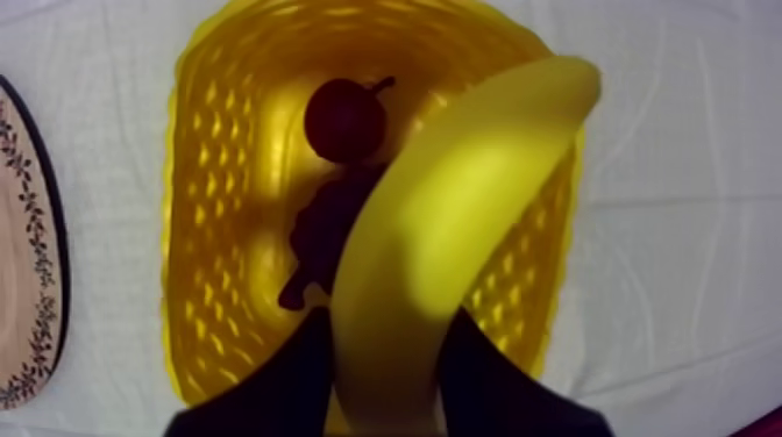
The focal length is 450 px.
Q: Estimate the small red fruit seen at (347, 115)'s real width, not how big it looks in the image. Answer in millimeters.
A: 46 mm.
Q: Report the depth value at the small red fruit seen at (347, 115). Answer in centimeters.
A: 24.6 cm.
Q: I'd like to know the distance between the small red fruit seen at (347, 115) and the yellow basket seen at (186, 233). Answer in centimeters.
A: 11.3 cm.
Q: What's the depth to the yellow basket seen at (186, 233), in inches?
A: 6.9 in.
